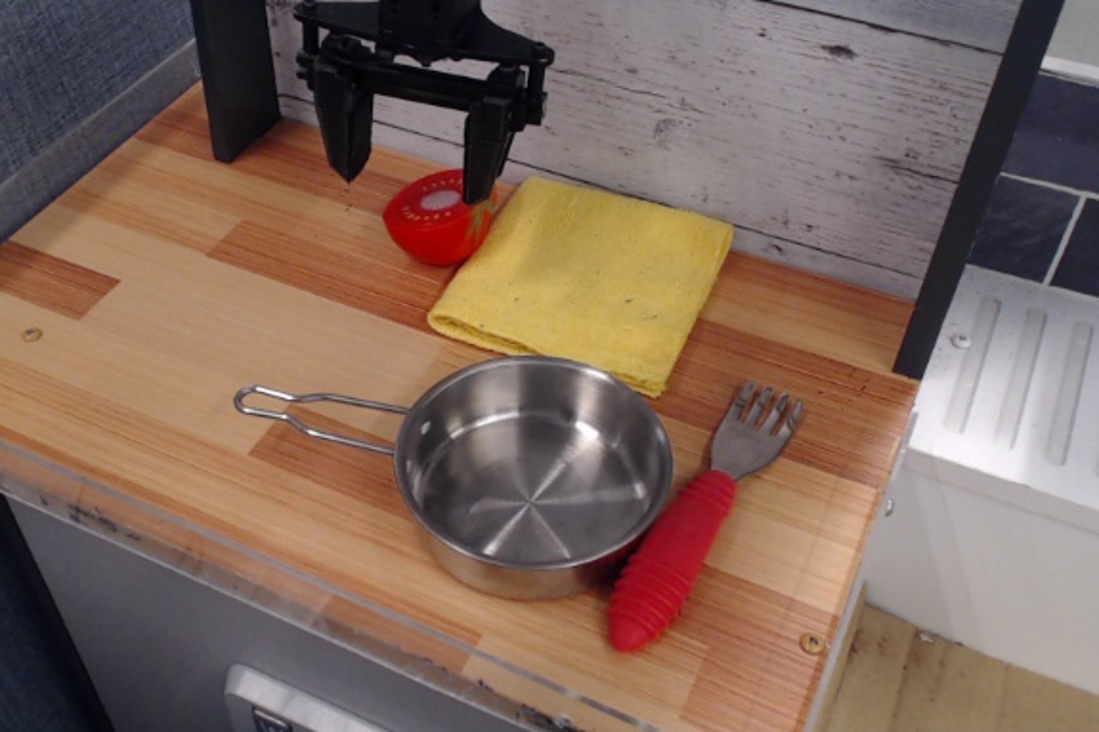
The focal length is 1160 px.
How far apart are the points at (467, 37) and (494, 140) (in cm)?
4.0
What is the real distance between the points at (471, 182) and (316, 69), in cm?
7.4
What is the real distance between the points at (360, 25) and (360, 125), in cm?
4.8
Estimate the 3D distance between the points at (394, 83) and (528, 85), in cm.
5.4
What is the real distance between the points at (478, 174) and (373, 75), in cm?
5.6
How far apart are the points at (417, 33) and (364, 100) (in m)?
0.054
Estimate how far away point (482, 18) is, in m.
0.456
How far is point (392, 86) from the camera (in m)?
0.457
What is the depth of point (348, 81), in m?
0.454
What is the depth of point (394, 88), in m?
0.457
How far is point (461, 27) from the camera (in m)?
0.444
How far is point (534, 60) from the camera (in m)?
0.433
